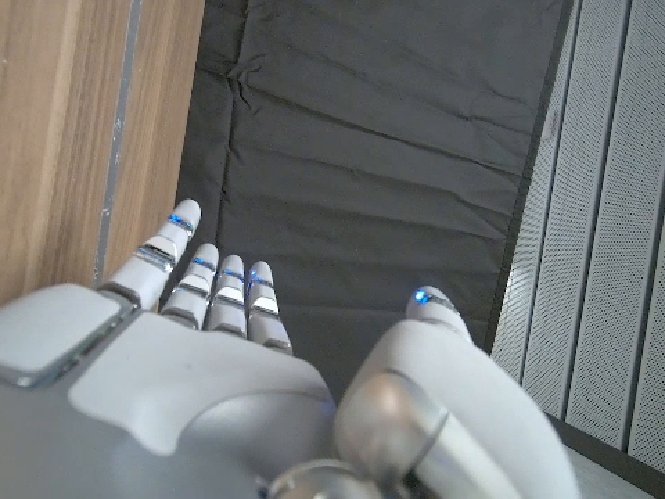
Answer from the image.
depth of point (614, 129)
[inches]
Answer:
approximately 56.5 inches
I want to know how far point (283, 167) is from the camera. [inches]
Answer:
approximately 24.8 inches
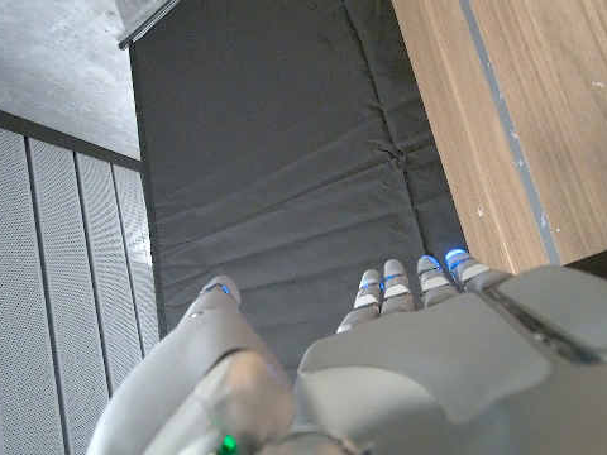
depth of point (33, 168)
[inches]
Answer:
approximately 52.8 inches
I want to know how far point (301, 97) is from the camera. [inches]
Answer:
approximately 29.4 inches
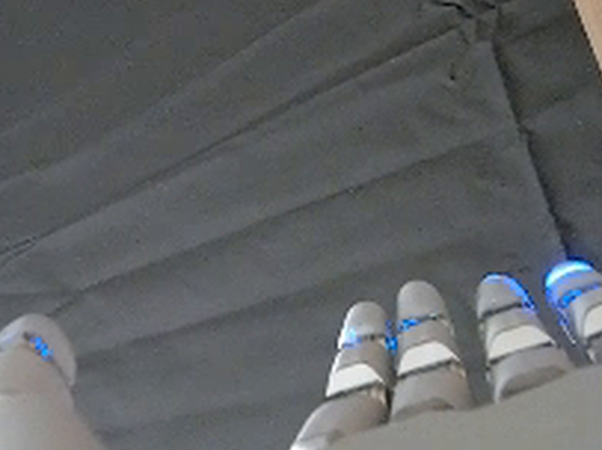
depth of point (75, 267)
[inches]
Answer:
approximately 33.1 inches
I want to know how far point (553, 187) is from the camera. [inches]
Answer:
approximately 25.6 inches
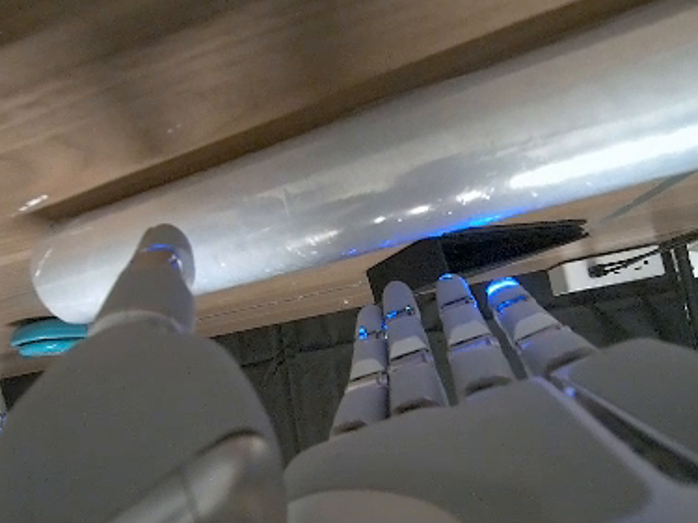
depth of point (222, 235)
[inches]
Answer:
approximately 6.0 inches
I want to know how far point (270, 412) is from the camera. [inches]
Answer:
approximately 35.1 inches
